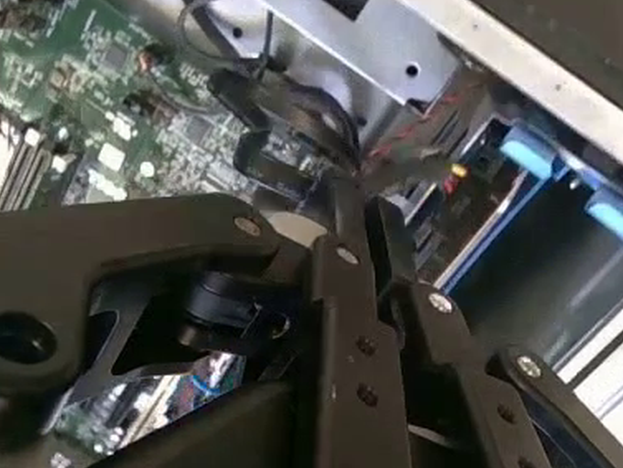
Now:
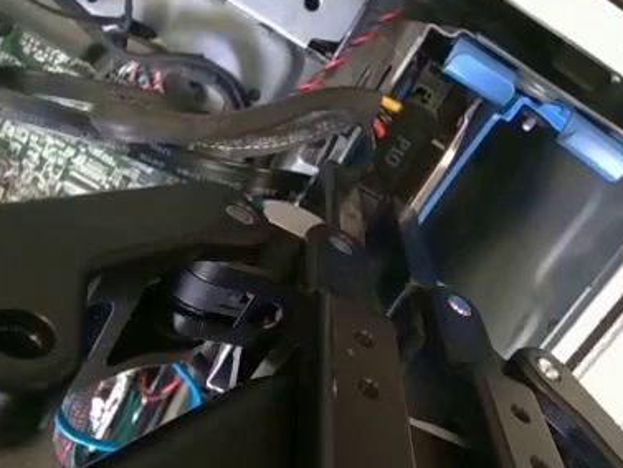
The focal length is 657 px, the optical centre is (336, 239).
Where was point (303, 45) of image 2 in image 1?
[401, 102]
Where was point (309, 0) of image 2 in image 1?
[410, 68]
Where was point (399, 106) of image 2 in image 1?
[464, 172]
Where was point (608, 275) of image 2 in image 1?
[616, 312]
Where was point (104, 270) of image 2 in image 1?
on the gripper
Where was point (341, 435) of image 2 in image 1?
on the gripper
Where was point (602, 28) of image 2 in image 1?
[617, 132]
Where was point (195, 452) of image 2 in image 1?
on the gripper
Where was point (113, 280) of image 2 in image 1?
on the gripper
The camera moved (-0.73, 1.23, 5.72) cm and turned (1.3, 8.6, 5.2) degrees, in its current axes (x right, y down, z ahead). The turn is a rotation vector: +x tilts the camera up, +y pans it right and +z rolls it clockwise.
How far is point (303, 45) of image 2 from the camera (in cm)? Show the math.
Same point in image 1: (401, 102)
Lens distortion: small
Corrected for the turn = (401, 102) rotated by (-1.3, -8.6, -5.2) degrees = (290, 117)
Parallax in y = 117 - 45 = 72 px
Pixels from centre = 117 - 239 = -122 px
Depth = (focal length * move down - pixels from centre * move ahead) / parallax = (657 * 1.23 - (-122) * 5.72) / 72 = (808.11 - (-697.84)) / 72 = 1505.95 / 72 = 20.9 cm
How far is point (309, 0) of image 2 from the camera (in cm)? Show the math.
Same point in image 1: (410, 68)
Lens distortion: small
Corrected for the turn = (410, 68) rotated by (-1.3, -8.6, -5.2) degrees = (296, 83)
Parallax in y = 83 - 0 = 83 px
Pixels from centre = 83 - 239 = -156 px
Depth = (focal length * move down - pixels from centre * move ahead) / parallax = (657 * 1.23 - (-156) * 5.72) / 83 = (808.11 - (-892.32)) / 83 = 1700.43 / 83 = 20.5 cm
